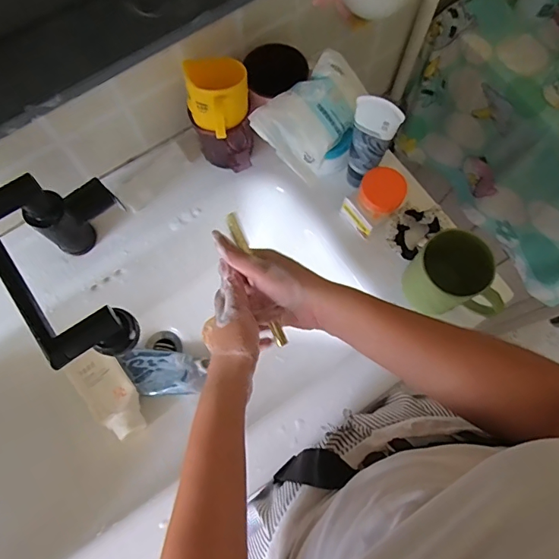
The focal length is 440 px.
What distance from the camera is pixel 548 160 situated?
29.10 inches

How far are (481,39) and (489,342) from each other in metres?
0.620

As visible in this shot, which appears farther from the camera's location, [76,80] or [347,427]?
[347,427]

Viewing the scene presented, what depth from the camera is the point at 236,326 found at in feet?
1.310

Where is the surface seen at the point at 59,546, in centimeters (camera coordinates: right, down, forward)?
(-28.0, 33.9, 56.2)

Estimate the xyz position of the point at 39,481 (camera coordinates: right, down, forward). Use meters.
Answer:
(-0.321, 0.271, 0.591)

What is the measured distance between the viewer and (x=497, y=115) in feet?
2.579

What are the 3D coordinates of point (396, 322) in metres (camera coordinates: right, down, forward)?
(0.106, 0.039, 0.401)

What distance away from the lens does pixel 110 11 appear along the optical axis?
407 mm

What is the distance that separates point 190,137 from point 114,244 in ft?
0.619

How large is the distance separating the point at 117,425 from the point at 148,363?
0.333 feet

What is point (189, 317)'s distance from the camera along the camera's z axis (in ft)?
2.356

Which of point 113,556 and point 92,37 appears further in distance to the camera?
point 113,556

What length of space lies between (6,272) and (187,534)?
30.2 centimetres

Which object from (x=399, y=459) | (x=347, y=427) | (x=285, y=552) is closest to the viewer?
(x=399, y=459)

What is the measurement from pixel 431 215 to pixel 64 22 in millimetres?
480

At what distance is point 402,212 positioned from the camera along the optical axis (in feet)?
2.023

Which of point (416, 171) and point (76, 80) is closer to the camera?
point (76, 80)

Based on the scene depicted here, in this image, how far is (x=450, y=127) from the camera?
2.951 ft

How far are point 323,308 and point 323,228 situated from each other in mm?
239

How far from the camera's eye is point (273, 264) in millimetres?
426

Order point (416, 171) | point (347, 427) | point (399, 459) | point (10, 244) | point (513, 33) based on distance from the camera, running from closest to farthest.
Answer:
point (399, 459) < point (347, 427) < point (10, 244) < point (513, 33) < point (416, 171)

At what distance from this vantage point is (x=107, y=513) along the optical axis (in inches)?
23.94
